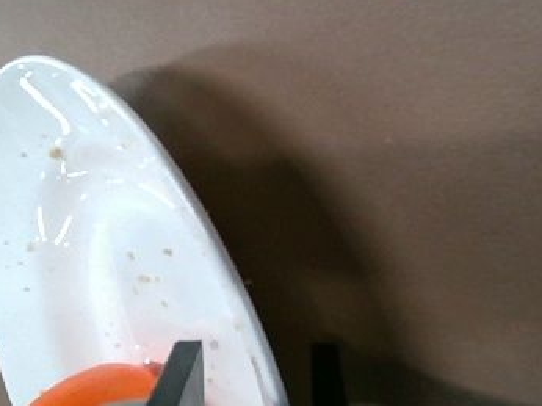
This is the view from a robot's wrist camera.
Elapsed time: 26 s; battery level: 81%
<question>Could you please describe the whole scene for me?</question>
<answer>A glossy white dish with small brownish specks and crumbs sits on a plain brown surface, casting a dark shadow beside it. A shiny orange object is partly visible at the bottom of the view, next to a dark gripper finger. Another dark finger shows at the bottom edge, on the other side of the dish's rim.</answer>
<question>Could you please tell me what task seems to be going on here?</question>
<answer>Possibly gripping the dish by its rim</answer>
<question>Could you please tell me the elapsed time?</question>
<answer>26 s</answer>
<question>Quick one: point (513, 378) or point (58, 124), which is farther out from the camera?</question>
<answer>Point (58, 124)</answer>
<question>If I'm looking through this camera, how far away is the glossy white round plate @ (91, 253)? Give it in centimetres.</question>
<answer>25.2 centimetres</answer>
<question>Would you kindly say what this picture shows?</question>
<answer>It shows a close-up of a speckled white dish on a brown surface, with a bright orange object and dark gripper fingers at the bottom edge.</answer>
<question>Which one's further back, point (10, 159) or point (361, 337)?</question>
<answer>Point (10, 159)</answer>
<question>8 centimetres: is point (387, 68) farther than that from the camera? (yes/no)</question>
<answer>Yes</answer>
